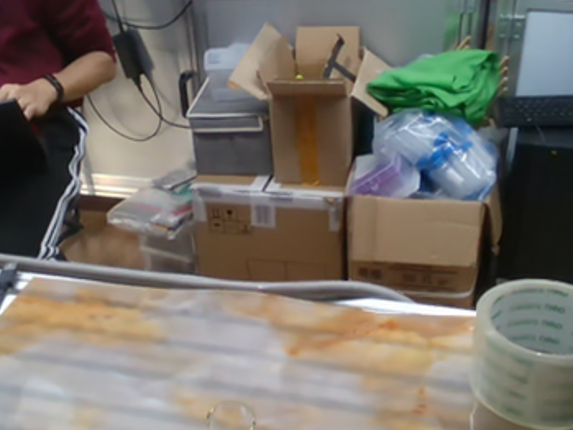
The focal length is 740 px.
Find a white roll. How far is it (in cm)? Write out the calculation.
Pixel: (544, 320)
Opposite edges: (522, 424), (550, 281)
Size in pixels = sqrt((550 - 522)**2 + (424 - 281)**2) = 146 px
True size ~ 10.9 cm
Distance = focal length * true size / size in pixels = 740 * 10.9 / 146 = 55.2 cm
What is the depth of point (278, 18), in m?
1.931
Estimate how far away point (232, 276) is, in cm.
195.3
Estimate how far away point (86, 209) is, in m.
2.565
